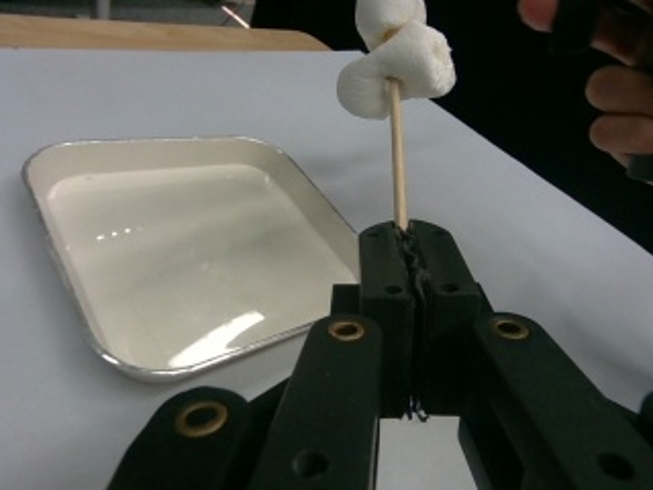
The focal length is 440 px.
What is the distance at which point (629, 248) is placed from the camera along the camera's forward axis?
445 millimetres

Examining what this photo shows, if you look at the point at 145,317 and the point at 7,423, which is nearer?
the point at 7,423

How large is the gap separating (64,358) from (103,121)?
17.6 cm

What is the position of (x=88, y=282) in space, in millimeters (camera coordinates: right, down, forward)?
(-106, 17, 206)

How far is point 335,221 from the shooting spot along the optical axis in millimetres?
275

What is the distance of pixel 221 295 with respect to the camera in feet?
0.74

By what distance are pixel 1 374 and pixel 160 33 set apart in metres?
0.40

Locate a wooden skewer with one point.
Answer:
[396, 154]

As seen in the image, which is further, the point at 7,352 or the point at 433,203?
the point at 433,203

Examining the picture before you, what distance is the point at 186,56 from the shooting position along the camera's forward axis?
0.41 m

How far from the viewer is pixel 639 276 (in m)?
0.40

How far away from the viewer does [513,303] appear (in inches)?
11.99

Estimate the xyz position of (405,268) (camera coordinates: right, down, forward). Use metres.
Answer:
(0.016, 0.005, 0.091)

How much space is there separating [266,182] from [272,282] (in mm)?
90

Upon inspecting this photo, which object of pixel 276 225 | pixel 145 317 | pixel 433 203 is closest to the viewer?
pixel 145 317

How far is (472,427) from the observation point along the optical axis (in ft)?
0.24

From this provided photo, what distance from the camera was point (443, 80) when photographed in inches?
5.86

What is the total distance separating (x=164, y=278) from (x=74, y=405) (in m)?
0.07
